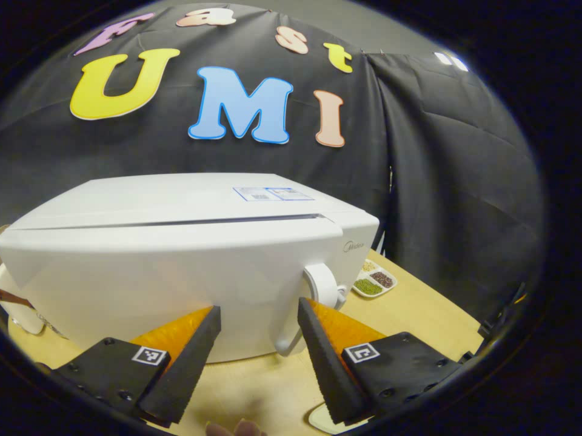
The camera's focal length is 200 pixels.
Prompt: Ranking the white microwave at pixel (182, 242) and the door handle at pixel (318, 290) by distance from the camera, which comes out farther? Return JSON.
Response: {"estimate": "door handle"}

Prompt: Ranking pixel (125, 300) and pixel (390, 328) by distance from the camera, which comes out farther? Return JSON.
Response: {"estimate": "pixel (390, 328)"}

Prompt: Ranking pixel (110, 269) and pixel (176, 121) by distance from the camera, which comes out farther? Return JSON.
Response: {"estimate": "pixel (176, 121)"}

Prompt: Ranking pixel (317, 129) and pixel (162, 261) by distance from the camera, which comes out farther? Return JSON.
Response: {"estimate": "pixel (317, 129)"}

